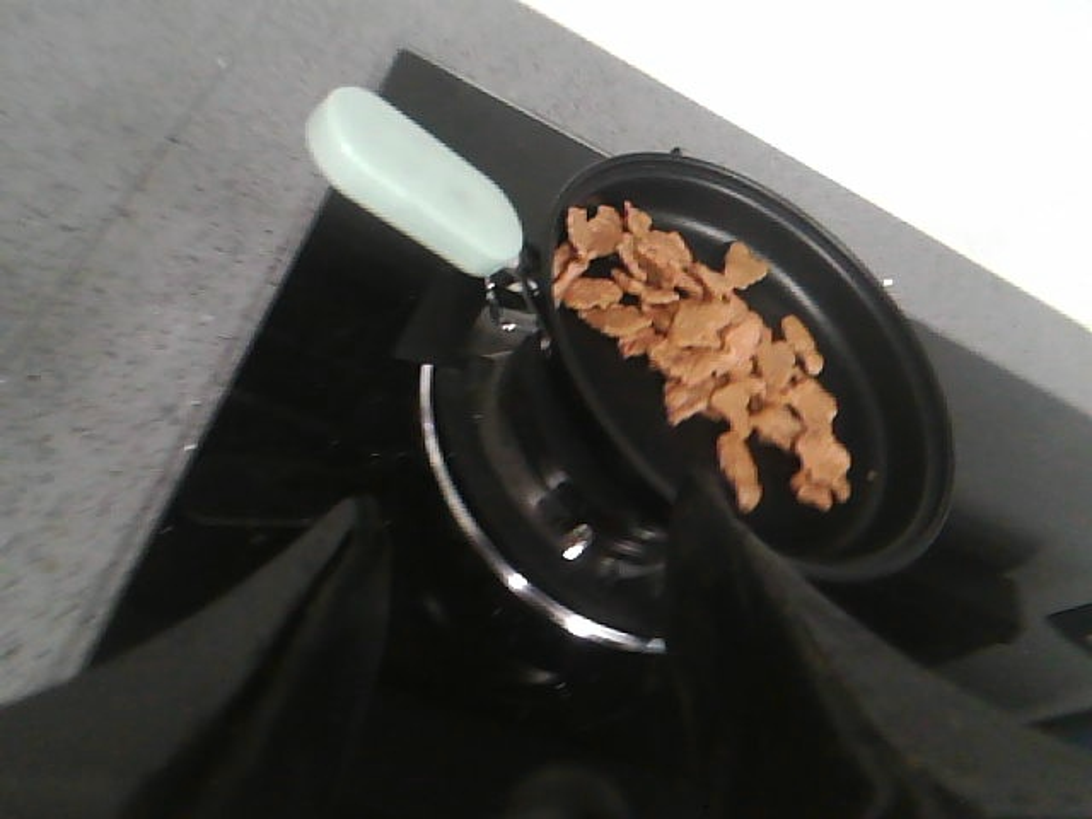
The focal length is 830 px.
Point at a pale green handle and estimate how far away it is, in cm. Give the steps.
Pixel: (369, 149)
Endpoints: (314, 110), (516, 258)
Apparent span = sqrt((516 - 314)^2 + (258 - 110)^2) = 250 px
True span ≈ 6.5 cm
Depth = focal length * true span / apparent span = 830 * 6.5 / 250 = 21.6 cm
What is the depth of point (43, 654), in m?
0.221
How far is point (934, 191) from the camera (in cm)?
55.8
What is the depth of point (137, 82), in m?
0.333
